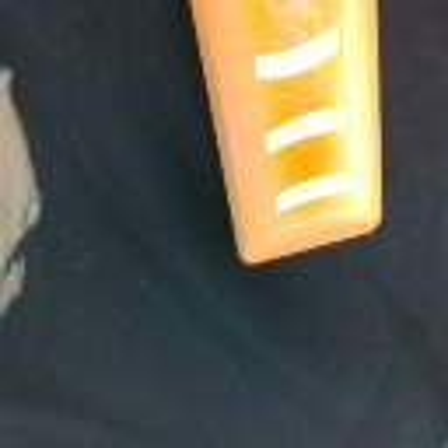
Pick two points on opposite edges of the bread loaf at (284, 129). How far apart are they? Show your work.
Actual span ~ 4.5 cm
Opposite edges: (214, 133), (378, 125)
Span in pixels = sqrt((378 - 214)**2 + (133 - 125)**2) = 164 px
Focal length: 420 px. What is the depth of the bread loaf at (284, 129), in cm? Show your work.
Depth = focal length * actual span / span in pixels = 420 * 4.5 / 164 = 11.5 cm
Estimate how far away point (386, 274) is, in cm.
15.5
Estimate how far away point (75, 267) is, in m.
0.16
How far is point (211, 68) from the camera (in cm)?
11.3
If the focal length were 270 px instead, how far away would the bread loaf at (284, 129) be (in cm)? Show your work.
Depth = focal length * actual span / span in pixels = 270 * 4.5 / 164 = 7.4 cm
